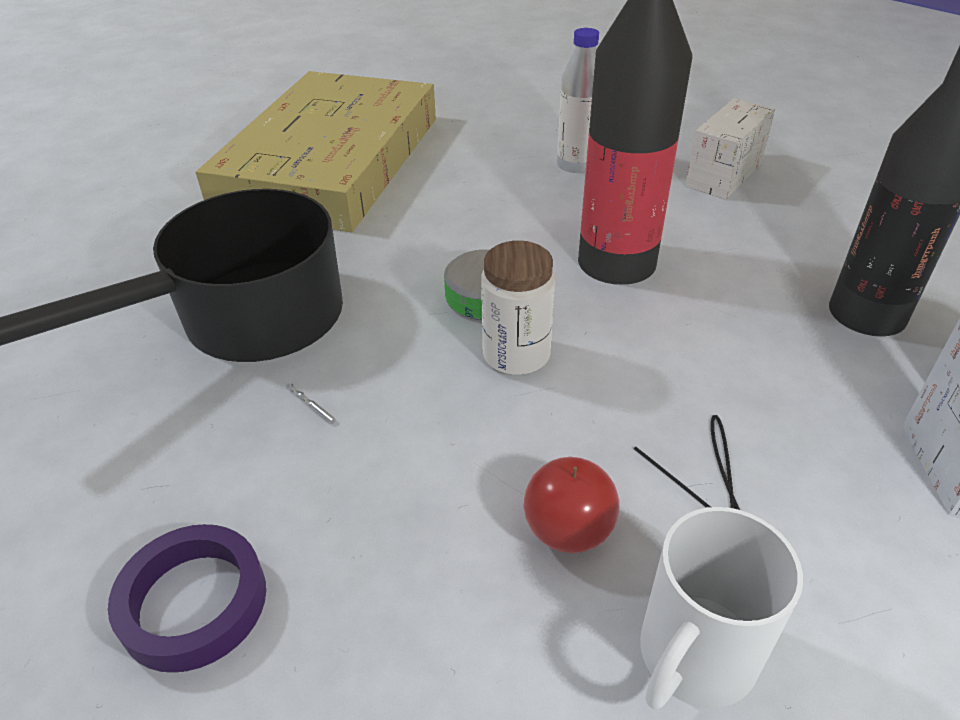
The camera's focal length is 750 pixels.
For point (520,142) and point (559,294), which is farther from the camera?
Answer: point (520,142)
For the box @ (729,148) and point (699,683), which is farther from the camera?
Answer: the box @ (729,148)
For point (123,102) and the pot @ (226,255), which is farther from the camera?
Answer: point (123,102)
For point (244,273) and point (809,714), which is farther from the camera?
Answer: point (244,273)
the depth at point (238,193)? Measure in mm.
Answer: about 794 millimetres
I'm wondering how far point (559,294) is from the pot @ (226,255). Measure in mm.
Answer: about 367 millimetres
